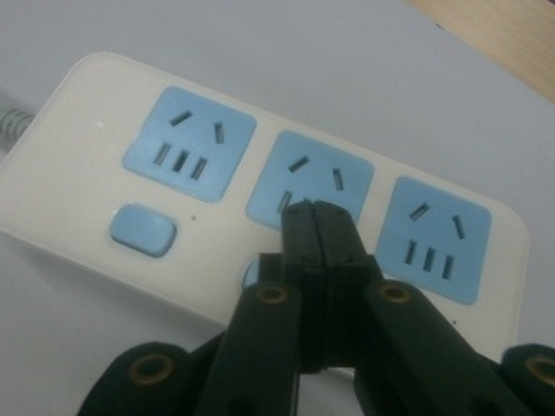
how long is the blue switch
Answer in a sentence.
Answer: It comes to about 1.9 cm.
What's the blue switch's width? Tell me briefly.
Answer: Around 1.3 cm across.
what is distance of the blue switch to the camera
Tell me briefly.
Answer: Maybe 11.2 cm.
